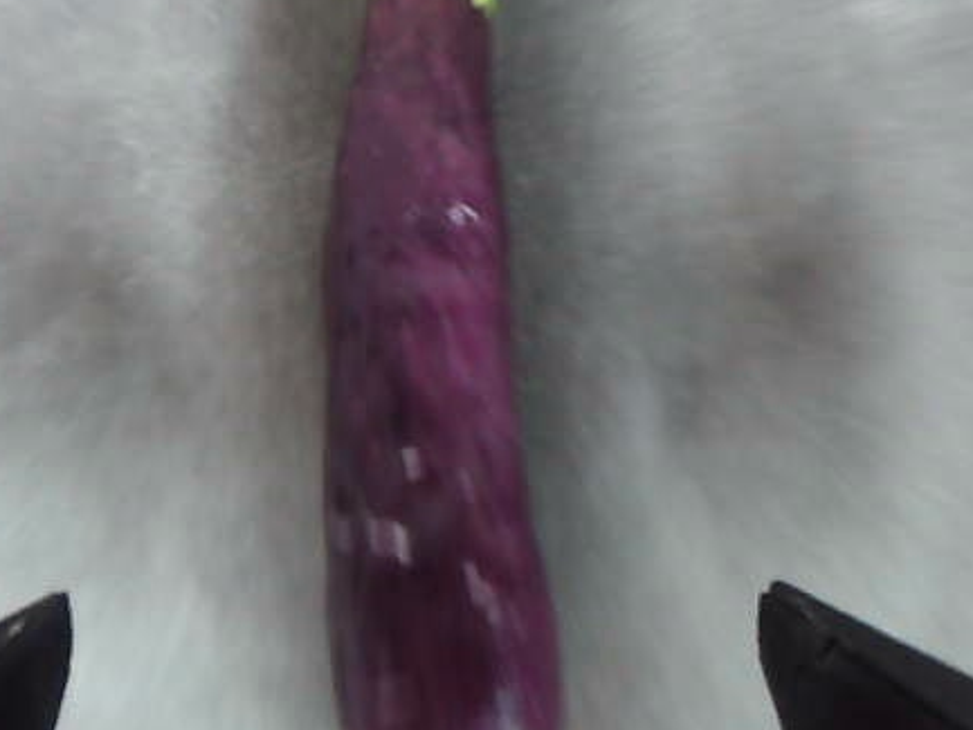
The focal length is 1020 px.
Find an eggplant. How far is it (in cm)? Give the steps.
Pixel: (425, 459)
Edge pixels: (326, 370), (510, 352)
Size in pixels = sqrt((510 - 326)**2 + (370 - 352)**2) = 185 px
Physical size ~ 3.4 cm
Depth = focal length * physical size / size in pixels = 1020 * 3.4 / 185 = 18.7 cm
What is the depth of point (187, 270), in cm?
21.9
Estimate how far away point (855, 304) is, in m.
0.21
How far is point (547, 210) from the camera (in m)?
0.22
